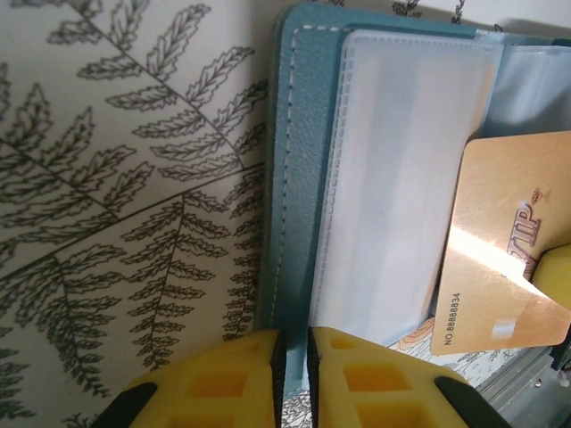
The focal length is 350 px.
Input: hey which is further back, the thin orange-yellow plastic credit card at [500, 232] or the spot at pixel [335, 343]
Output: The thin orange-yellow plastic credit card at [500, 232]
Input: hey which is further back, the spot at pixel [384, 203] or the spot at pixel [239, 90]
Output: The spot at pixel [384, 203]
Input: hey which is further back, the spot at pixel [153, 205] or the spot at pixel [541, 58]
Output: The spot at pixel [541, 58]
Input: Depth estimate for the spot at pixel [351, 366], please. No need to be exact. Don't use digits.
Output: Sixty-eight millimetres
